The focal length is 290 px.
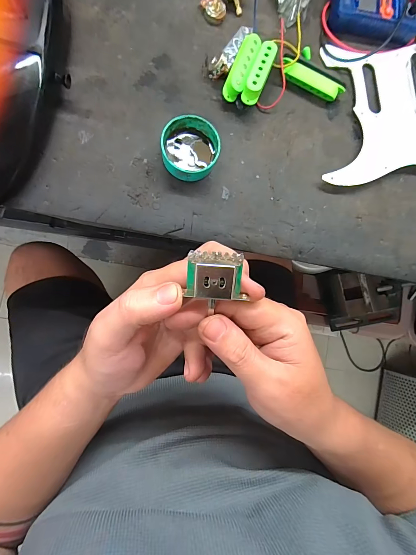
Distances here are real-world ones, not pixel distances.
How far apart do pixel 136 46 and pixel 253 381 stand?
1.224 ft

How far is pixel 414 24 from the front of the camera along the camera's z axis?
349 millimetres

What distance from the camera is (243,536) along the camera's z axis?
214 mm

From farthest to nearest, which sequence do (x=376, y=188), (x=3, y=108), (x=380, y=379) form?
(x=380, y=379), (x=376, y=188), (x=3, y=108)

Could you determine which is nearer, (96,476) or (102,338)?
(102,338)

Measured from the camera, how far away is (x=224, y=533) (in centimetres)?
21.7

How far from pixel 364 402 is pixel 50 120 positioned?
1322 millimetres

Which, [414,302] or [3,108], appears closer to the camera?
[3,108]

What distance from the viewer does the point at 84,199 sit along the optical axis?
0.992 ft

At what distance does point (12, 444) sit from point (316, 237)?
0.37 metres

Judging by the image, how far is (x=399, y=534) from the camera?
0.788 feet

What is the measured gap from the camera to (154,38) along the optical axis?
0.33m

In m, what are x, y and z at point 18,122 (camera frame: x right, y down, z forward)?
(-0.176, -0.144, 0.266)

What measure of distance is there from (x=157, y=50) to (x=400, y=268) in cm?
38.4

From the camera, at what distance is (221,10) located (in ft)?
1.08

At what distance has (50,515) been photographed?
0.26 meters

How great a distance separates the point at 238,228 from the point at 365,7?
307 mm

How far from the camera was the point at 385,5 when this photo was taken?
34.3 centimetres

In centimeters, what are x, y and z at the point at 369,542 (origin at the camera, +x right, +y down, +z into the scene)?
(11.7, 19.2, 20.6)

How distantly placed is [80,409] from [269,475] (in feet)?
0.61

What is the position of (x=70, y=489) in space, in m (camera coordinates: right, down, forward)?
(-0.134, 0.207, 0.278)

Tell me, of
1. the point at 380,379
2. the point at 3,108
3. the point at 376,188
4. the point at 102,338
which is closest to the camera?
the point at 102,338
